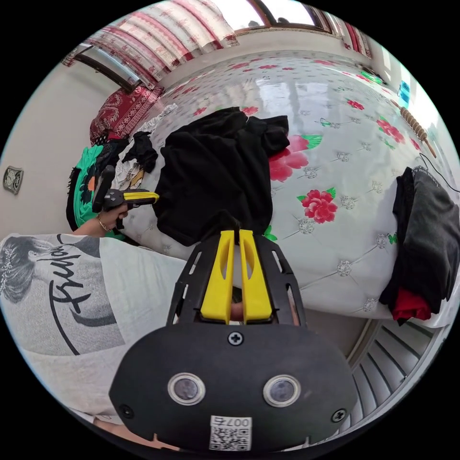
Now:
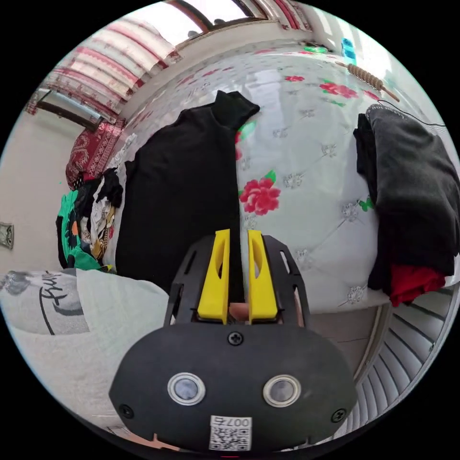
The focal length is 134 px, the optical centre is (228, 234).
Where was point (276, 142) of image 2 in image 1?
[338, 162]
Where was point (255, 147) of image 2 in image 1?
[320, 161]
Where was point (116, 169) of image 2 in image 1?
[149, 134]
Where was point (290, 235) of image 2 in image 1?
[338, 246]
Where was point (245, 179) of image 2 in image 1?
[308, 187]
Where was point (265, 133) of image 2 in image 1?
[330, 150]
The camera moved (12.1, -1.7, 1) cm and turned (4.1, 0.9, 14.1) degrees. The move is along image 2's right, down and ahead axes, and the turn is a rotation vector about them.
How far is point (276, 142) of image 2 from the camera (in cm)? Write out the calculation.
Match in image 1: (338, 162)
Lens distortion: too large to triangulate
Estimated depth ≈ 26.2 cm
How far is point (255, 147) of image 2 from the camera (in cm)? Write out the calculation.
Match in image 1: (320, 161)
Lens distortion: too large to triangulate
Estimated depth ≈ 28.2 cm
